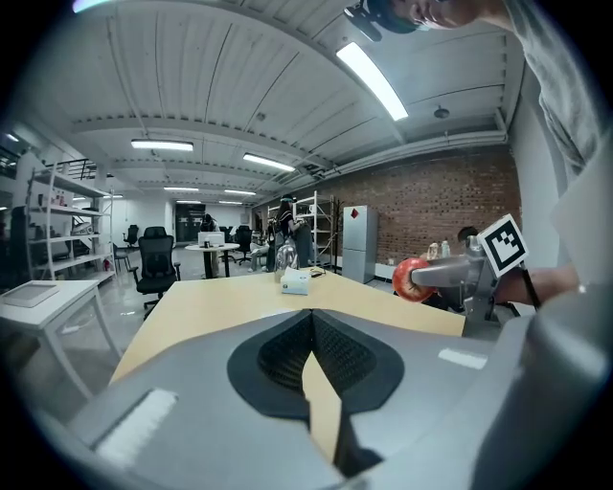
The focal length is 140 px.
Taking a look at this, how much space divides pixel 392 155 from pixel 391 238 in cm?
159.6

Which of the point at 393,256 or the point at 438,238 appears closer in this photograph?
the point at 438,238

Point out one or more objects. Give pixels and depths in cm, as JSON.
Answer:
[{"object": "apple", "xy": [402, 278], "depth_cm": 21.4}]

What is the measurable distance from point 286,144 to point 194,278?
337.8cm

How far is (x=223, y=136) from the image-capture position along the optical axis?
6.201 ft

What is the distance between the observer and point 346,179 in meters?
3.389

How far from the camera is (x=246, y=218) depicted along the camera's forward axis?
5.553 metres

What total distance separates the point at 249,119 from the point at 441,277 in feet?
9.346

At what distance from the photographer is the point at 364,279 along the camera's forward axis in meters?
2.604

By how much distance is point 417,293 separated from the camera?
197 millimetres

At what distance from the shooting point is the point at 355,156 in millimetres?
3057

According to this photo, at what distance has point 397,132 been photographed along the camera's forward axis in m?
1.759

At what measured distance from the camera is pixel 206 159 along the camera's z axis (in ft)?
9.484

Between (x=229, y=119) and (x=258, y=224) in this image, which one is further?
(x=258, y=224)

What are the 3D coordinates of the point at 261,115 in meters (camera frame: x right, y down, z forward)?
(-0.723, -1.971, 1.746)

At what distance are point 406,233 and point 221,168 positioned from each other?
478.6 cm

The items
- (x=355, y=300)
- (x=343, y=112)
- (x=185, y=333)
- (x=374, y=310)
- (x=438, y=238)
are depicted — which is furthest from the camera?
(x=438, y=238)

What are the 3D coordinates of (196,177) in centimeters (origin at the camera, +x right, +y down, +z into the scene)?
(-361.0, -210.3, 374.7)
